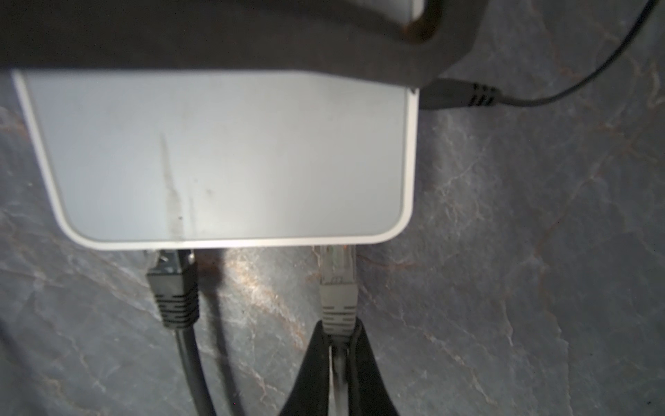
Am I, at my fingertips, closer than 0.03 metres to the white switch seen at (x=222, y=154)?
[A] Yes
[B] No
B

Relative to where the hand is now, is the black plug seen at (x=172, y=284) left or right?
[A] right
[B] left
B

